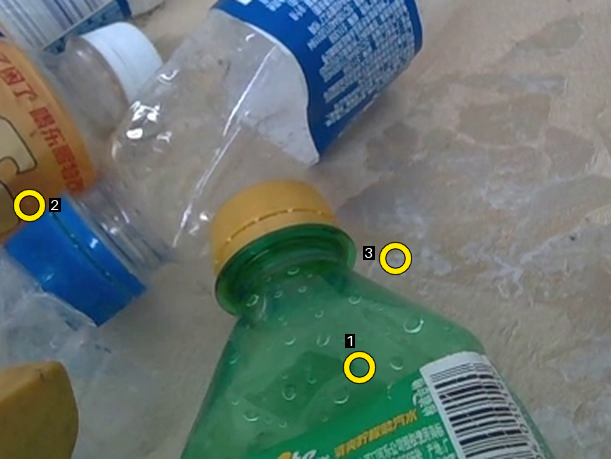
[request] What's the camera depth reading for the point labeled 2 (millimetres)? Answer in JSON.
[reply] {"result_mm": 170}
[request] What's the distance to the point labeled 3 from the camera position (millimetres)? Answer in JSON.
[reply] {"result_mm": 172}
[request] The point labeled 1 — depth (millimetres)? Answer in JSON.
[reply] {"result_mm": 107}
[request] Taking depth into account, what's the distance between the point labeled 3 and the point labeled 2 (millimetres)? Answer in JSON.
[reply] {"result_mm": 96}
